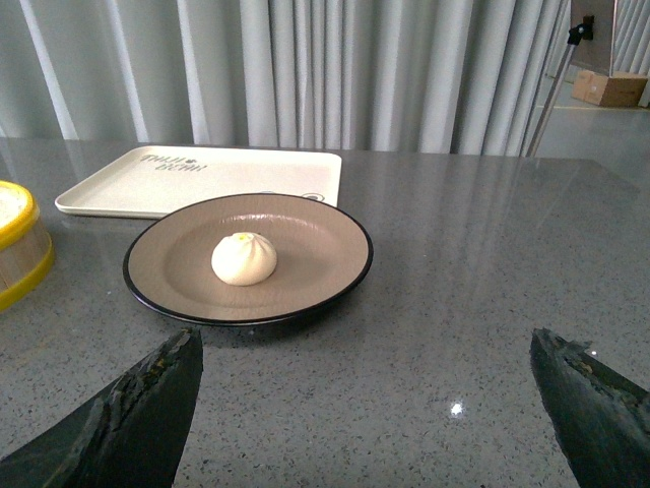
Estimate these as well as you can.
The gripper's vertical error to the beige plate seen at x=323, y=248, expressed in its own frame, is 5.1 inches down.
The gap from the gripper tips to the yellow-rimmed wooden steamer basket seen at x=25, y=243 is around 15.7 inches.
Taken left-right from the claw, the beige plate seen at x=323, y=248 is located 0.4 inches to the left.
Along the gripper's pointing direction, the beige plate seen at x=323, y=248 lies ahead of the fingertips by 10.7 inches.
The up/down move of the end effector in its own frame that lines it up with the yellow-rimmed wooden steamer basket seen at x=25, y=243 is 4.5 inches down.
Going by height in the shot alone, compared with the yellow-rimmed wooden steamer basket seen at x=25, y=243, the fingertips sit lower.
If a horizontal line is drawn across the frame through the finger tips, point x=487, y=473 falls below it.
